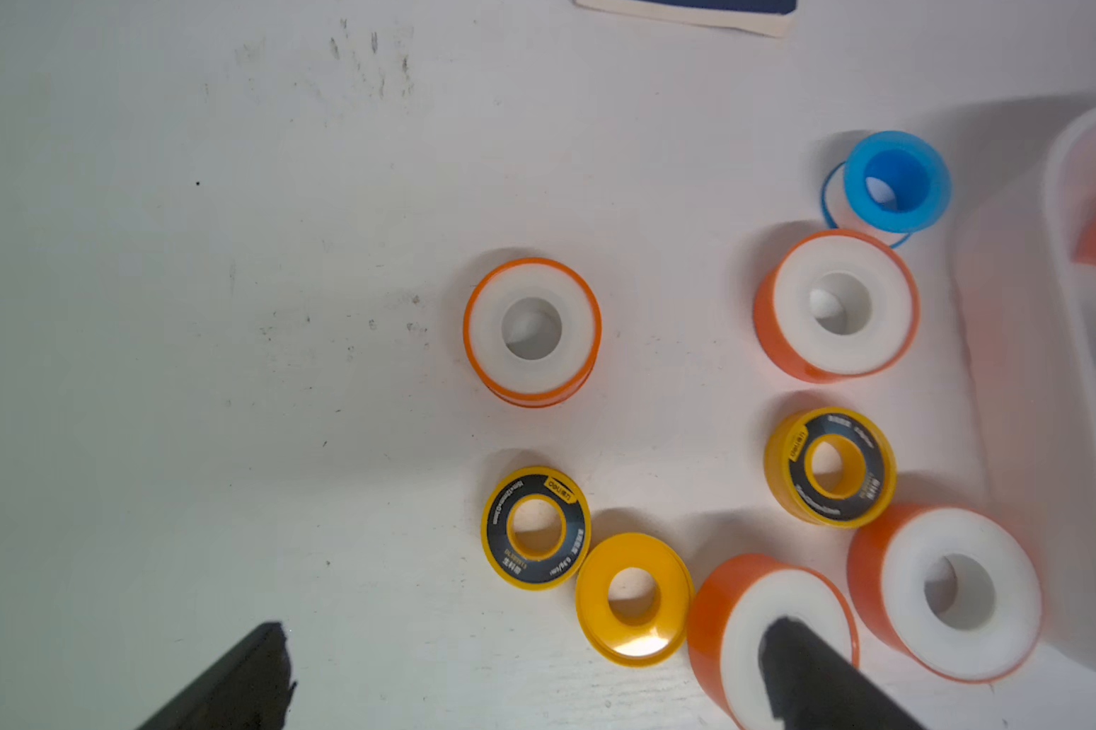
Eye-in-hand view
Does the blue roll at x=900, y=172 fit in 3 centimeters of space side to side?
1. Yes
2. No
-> 2
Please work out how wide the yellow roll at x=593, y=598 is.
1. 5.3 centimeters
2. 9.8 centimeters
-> 1
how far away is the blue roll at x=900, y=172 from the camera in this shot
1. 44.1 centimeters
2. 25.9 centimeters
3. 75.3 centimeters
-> 2
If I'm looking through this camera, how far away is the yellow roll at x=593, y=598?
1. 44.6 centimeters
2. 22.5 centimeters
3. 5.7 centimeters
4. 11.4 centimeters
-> 2
